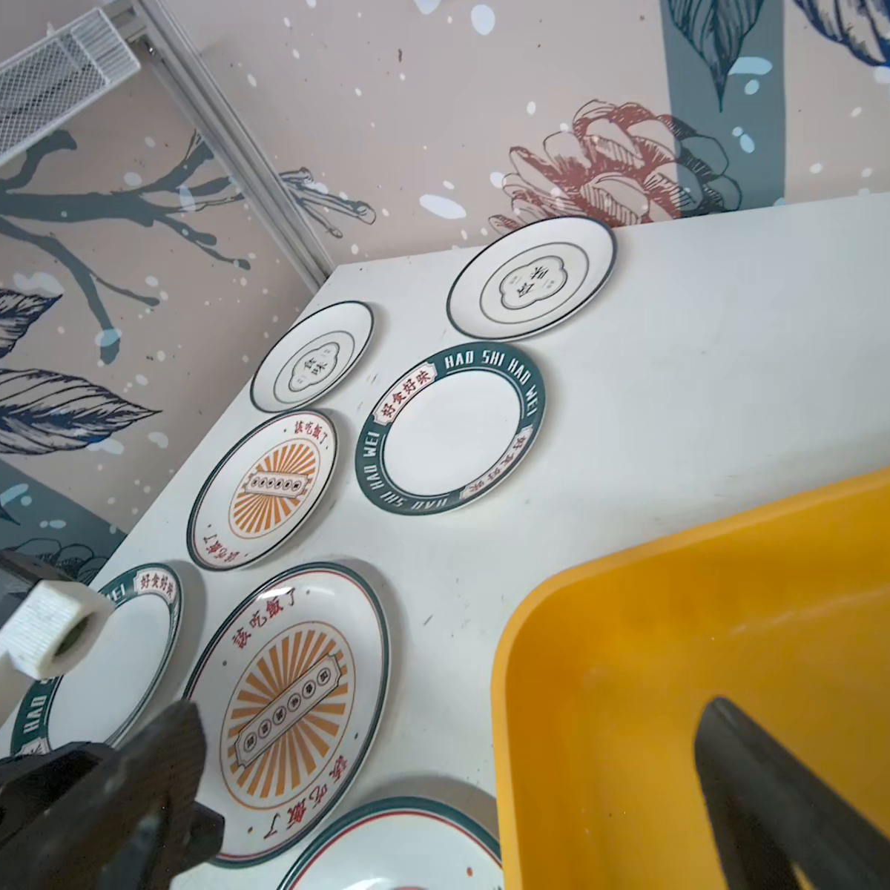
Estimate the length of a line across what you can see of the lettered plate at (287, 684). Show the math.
True span ≈ 17.7 cm
Edge pixels: (275, 577), (306, 833)
Span in the image = sqrt((306 - 275)^2 + (833 - 577)^2) = 258 px
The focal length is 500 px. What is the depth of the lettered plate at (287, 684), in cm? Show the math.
Distance from the camera = focal length * true span / span in the image = 500 * 17.7 / 258 = 34.3 cm
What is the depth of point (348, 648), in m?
0.360
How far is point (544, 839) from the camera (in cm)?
20.6
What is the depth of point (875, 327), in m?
0.331
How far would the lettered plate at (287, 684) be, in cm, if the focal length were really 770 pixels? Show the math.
Distance from the camera = focal length * true span / span in the image = 770 * 17.7 / 258 = 52.8 cm
